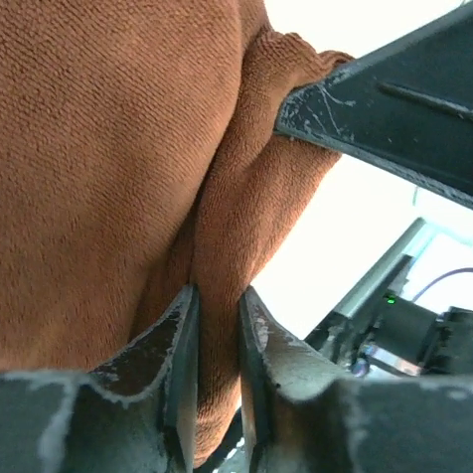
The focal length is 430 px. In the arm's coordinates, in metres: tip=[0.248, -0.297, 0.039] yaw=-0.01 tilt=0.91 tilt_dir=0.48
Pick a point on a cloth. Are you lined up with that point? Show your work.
Cloth: at (49, 173)
Going straight down, the gripper lands at: (178, 272)
Error right in the picture ≈ -0.042 m
Error up in the picture ≈ 0.050 m
Picture right, in the arm's axes = (cos(yaw), sin(yaw)) = (cos(-0.01), sin(-0.01)) = (1.000, -0.010)
Picture up, in the arm's axes = (-sin(yaw), cos(yaw)) = (0.010, 1.000)
Move = error right × picture right + error up × picture up = -0.042 × (1.000, -0.010) + 0.050 × (0.010, 1.000) = (-0.042, 0.050) m
New position = tip + move = (0.248, -0.297) + (-0.042, 0.050) = (0.206, -0.247) m
Distance to move = √((-0.042)² + 0.050²) = 0.065 m
Lined up (within 0.02 m)? 0.065 ≥ 0.02, so no
